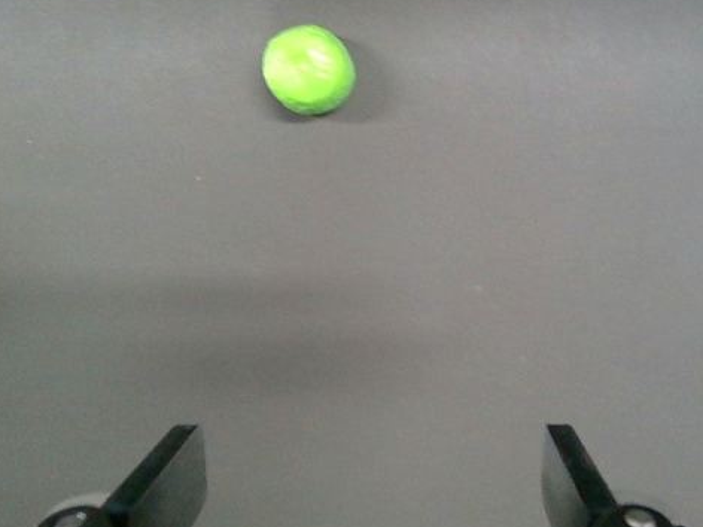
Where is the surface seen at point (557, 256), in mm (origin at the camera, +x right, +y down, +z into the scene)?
(200, -6, 543)

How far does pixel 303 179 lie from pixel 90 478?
1.311 feet

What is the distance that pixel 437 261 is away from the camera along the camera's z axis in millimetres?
555

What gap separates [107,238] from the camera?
1.901 ft

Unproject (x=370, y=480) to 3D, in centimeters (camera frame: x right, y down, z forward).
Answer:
(2.1, 22.9, 61.8)

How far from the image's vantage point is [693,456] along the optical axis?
580 millimetres

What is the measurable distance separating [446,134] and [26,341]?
47.0cm

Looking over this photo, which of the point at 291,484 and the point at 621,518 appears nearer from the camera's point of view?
the point at 621,518

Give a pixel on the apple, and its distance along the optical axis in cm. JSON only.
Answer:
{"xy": [309, 70], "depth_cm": 46.3}

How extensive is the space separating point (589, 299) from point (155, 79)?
46.1 centimetres

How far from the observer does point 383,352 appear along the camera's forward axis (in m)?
0.582

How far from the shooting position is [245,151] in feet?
1.793

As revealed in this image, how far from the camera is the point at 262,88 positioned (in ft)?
1.743

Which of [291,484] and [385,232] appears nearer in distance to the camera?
[385,232]

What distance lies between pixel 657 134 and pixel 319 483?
1.602 ft

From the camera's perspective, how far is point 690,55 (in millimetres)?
488

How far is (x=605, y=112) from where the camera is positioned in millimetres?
507

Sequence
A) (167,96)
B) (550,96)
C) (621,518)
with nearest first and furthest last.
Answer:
(621,518), (550,96), (167,96)
